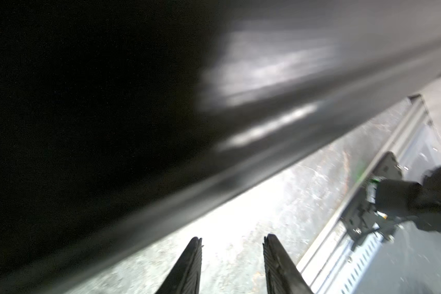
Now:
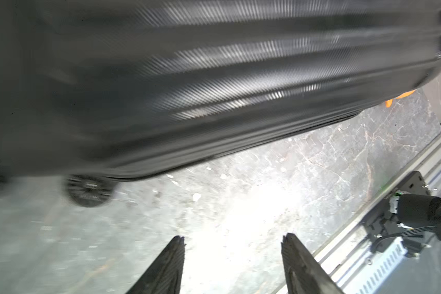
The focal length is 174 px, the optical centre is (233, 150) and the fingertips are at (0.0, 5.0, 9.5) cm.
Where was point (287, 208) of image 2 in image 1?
[258, 223]
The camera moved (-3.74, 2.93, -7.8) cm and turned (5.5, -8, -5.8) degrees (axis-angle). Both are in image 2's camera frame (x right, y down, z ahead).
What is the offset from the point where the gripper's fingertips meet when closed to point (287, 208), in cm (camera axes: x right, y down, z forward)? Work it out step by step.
Same point in image 1: (258, 223)
Lens distortion: small
With the camera's turn undone = (258, 223) rotated by (-5.5, 8, 5.8) degrees = (276, 250)
Parallax in y = 250 - 208 = 42 px
Pixels from centre = 250 - 150 = 100 px
Depth = (focal length * move down - pixels from centre * move ahead) / parallax = (174 * 2.93 - 100 * (-7.8)) / 42 = (509.82 - (-780)) / 42 = 1289.82 / 42 = 30.7 cm
Right of the camera ≈ 9.5 cm
Down from the camera ≈ 9.6 cm
From the fingertips = (right, down, depth) - fingertips = (9.5, 9.6, 30.7) - (0.0, 5.0, 9.5) = (9.5, 4.6, 21.2) cm
Would the fingertips close on that exact spot? no
